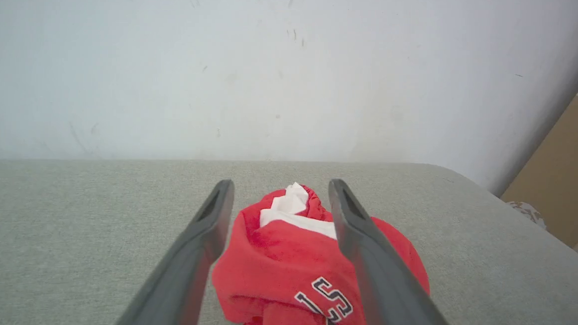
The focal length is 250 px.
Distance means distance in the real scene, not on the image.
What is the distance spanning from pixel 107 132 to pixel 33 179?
0.654ft

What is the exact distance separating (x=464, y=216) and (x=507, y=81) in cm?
54.7

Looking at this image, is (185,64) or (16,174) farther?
(185,64)

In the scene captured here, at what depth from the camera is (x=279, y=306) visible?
138 mm

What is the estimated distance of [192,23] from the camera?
40.8 cm

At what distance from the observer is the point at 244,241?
176mm

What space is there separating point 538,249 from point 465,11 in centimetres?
49.8

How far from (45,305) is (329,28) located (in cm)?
53.5

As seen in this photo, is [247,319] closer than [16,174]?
Yes

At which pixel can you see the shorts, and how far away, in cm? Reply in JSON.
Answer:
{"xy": [282, 257], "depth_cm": 16.4}

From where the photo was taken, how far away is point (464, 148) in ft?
2.50

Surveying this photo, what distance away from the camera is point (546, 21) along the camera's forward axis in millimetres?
583

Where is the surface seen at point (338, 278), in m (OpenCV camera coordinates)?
(0.029, 0.067, 0.144)

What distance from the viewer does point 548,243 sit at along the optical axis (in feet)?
1.19

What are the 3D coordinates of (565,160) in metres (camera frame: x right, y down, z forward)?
(0.857, -0.006, 0.714)

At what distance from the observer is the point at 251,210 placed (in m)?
0.23

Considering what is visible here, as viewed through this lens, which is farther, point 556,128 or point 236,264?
point 556,128

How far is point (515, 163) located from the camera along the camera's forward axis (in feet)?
2.90
